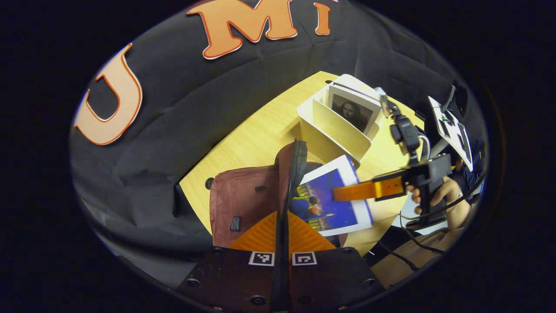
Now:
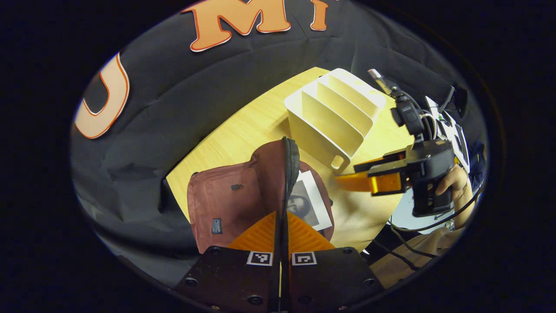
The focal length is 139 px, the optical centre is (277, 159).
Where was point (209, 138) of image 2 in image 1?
[222, 143]
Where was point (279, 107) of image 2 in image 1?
[289, 113]
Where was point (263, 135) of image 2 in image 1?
[275, 141]
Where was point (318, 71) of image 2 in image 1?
[324, 76]
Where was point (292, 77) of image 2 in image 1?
[300, 82]
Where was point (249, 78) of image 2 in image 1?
[259, 85]
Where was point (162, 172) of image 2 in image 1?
[175, 178]
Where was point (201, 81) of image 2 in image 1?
[214, 89]
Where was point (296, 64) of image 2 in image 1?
[303, 70]
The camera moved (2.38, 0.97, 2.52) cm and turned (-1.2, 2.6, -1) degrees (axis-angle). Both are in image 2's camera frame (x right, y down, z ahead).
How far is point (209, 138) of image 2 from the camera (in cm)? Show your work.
Match in image 1: (222, 143)
Lens distortion: too large to triangulate
Depth by eye ~ 56.3 cm
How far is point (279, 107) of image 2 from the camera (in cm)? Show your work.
Match in image 1: (289, 113)
Lens distortion: too large to triangulate
Depth by eye ~ 59.3 cm
